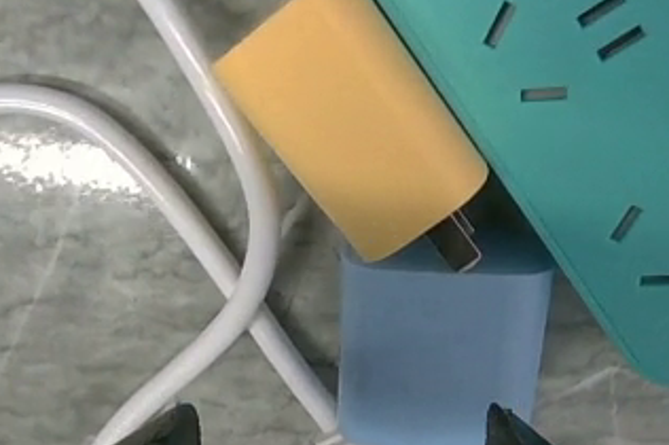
### Determine whether the yellow adapter is narrower than 40mm. Answer yes or no.
yes

